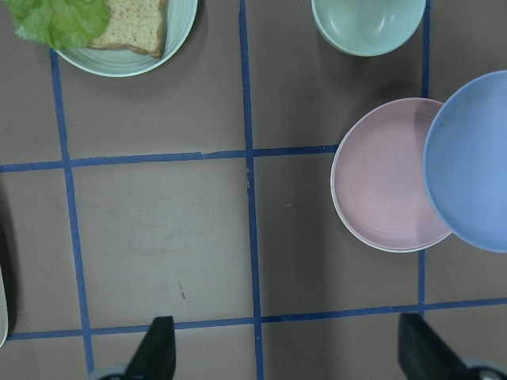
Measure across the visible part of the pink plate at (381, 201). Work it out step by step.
True span ≈ 19.7 cm
Edge pixels: (384, 104), (393, 251)
Span in the image = sqrt((393 - 384)^2 + (251 - 104)^2) = 147 px
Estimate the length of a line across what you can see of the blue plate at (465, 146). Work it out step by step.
True span ≈ 17.5 cm
Edge pixels: (465, 85), (465, 240)
Span in the image = 240 - 85 = 155 px
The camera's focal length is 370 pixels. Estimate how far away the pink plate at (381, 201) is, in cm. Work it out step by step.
Depth = focal length * true span / span in the image = 370 * 19.7 / 147 = 49.6 cm
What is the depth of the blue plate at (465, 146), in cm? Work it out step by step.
Depth = focal length * true span / span in the image = 370 * 17.5 / 155 = 41.8 cm
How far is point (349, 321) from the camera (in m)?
0.540
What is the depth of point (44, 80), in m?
0.474
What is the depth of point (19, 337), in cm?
51.7
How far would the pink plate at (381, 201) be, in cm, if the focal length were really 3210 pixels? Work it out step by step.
Depth = focal length * true span / span in the image = 3210 * 19.7 / 147 = 430.2 cm
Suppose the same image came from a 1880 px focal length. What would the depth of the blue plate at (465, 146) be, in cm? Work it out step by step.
Depth = focal length * true span / span in the image = 1880 * 17.5 / 155 = 212.3 cm
